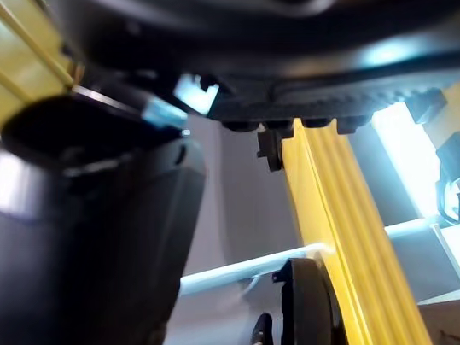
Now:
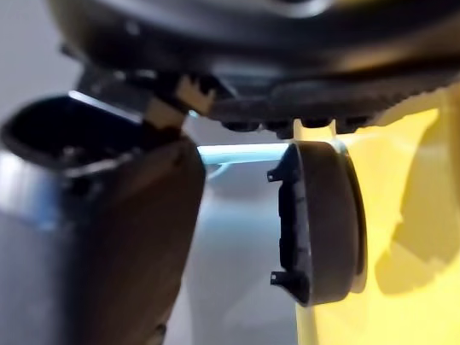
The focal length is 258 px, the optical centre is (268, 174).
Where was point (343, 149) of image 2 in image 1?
[305, 251]
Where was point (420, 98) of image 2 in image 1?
[314, 228]
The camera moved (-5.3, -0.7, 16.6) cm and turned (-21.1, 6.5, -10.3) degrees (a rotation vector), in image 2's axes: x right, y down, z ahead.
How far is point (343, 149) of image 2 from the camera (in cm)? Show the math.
Match in image 1: (305, 251)
Lens distortion: small
With the camera's turn undone = (305, 251) rotated by (21.1, -6.5, 10.3) degrees = (269, 156)
Shift in x = 269 - 343 = -74 px
Pixels from centre = 269 - 268 = 1 px
Depth = (focal length * move right - pixels from centre * move ahead) / shift = (258 * (-5.3) - 1 * 16.6) / (-74) = (-1367.4 - 16.6) / (-74) = -1384 / (-74) = 18.7 cm
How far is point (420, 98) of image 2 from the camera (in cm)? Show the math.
Match in image 1: (314, 228)
Lens distortion: small
With the camera's turn undone = (314, 228) rotated by (21.1, -6.5, 10.3) degrees = (282, 137)
Shift in x = 282 - 420 = -138 px
Pixels from centre = 282 - 268 = 14 px
Depth = (focal length * move right - pixels from centre * move ahead) / shift = (258 * (-5.3) - 14 * 16.6) / (-138) = (-1367.4 - 232.4) / (-138) = -1599.8 / (-138) = 11.6 cm
